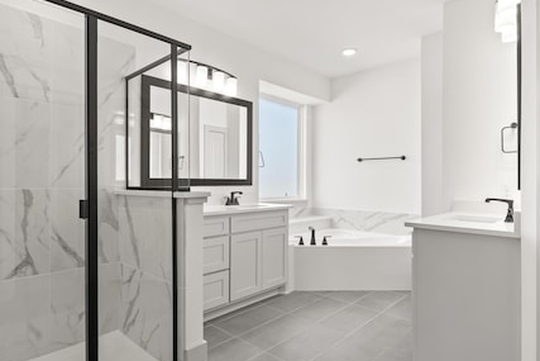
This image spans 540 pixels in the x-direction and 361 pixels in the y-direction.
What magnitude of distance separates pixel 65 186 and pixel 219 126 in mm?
1599

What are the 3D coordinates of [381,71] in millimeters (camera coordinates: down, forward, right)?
(-1404, 4198, 1438)

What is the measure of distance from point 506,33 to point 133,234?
8.92 feet

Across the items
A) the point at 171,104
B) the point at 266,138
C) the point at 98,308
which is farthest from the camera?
the point at 266,138

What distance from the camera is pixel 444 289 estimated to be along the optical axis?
5.78 feet

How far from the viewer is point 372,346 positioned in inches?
85.5

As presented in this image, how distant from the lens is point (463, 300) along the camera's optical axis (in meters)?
1.69

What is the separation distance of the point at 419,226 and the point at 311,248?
1.62m

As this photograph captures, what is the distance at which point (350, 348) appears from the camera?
84.4 inches

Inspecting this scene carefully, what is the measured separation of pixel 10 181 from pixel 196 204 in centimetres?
111

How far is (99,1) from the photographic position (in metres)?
2.40

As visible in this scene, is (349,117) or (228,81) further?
(349,117)

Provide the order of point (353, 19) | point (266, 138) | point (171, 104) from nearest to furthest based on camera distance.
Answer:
point (171, 104) → point (353, 19) → point (266, 138)

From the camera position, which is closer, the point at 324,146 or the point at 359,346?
the point at 359,346

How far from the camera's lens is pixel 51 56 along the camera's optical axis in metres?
2.08

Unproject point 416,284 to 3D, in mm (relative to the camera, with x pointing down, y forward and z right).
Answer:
(598, 1869, 847)

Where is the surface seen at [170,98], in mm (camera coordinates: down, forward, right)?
(-520, 2069, -631)

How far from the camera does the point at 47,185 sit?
204 cm

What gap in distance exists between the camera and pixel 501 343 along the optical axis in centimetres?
157

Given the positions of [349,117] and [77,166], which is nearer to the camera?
[77,166]

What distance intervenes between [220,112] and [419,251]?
2.26m

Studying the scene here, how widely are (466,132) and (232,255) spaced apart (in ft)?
7.15

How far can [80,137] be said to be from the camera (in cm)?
189
